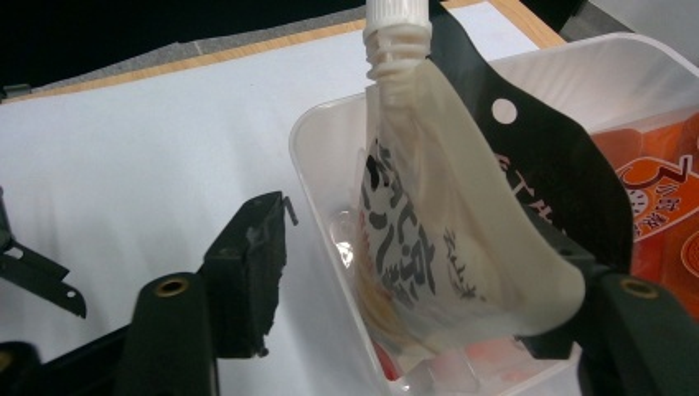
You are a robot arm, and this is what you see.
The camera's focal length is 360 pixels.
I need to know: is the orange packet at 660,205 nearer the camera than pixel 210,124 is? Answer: yes
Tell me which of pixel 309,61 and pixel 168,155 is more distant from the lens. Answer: pixel 309,61
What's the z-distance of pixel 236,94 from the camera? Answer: 299 millimetres
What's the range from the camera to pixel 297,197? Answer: 251 millimetres
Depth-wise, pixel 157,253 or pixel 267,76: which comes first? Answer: pixel 157,253
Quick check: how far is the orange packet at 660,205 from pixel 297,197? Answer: 201 millimetres
